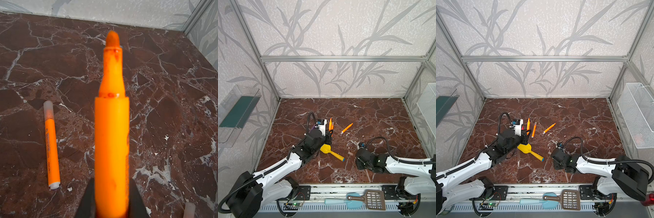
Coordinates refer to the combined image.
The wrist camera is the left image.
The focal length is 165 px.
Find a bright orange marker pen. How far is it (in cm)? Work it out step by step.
Pixel: (111, 136)
Opposite edges: (94, 136), (128, 136)
Apparent size = 128 − 94 = 34 px
Physical size ≈ 1.4 cm
Depth = focal length × physical size ÷ apparent size = 165 × 1.4 ÷ 34 = 6.8 cm
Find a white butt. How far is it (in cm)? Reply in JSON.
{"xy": [54, 186], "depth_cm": 22.5}
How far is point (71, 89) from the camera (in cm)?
34.2
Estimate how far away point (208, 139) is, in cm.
39.8
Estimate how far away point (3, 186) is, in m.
0.214
